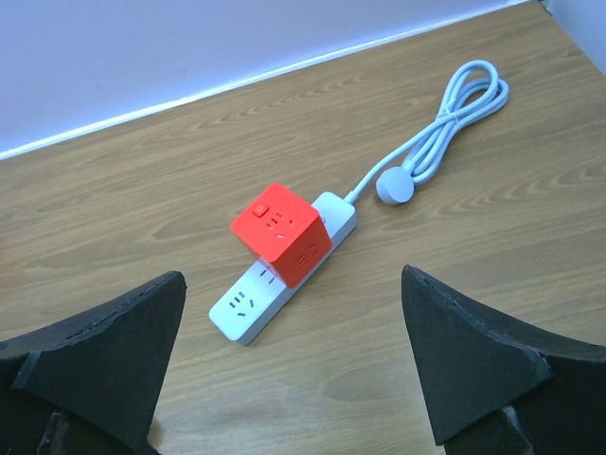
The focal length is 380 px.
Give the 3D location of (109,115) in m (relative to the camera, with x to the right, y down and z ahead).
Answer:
(-0.318, -0.187, 0.604)

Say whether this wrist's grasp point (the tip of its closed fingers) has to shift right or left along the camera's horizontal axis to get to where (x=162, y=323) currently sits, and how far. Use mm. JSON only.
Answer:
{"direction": "left", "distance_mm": 44}

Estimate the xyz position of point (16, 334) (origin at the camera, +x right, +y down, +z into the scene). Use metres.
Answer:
(-0.333, 0.120, 0.427)

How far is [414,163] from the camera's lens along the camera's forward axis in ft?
1.270

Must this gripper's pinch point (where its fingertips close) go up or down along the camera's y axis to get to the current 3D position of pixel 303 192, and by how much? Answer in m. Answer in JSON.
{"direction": "up", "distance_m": 0.062}

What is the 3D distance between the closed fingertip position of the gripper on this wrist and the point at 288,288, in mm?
204

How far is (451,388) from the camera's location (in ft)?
0.324

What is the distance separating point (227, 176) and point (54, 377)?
41.4 cm

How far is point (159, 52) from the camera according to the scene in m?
0.531

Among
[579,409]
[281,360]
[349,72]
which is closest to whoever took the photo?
[579,409]

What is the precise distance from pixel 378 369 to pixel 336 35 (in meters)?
0.458

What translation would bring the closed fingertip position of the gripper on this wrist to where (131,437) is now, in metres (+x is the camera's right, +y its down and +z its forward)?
(-0.044, 0.040, -0.043)

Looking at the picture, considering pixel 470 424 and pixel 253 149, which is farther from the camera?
pixel 253 149

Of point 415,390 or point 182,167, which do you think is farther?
point 182,167

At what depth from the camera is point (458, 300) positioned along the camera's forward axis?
10.6 cm

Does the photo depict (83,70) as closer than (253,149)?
No

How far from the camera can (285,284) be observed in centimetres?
34.3

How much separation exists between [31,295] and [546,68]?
67.9cm

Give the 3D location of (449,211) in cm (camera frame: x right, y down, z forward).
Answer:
(14.5, -1.9, 37.6)

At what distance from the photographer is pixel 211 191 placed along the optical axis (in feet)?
1.537

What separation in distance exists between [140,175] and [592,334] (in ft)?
1.739

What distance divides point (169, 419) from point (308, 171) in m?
0.294

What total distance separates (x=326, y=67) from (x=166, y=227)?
31.7cm

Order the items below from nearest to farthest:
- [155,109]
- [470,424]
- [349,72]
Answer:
[470,424] → [349,72] → [155,109]

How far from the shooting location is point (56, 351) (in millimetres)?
76

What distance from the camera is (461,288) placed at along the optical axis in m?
0.334

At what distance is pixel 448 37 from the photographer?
1.675ft
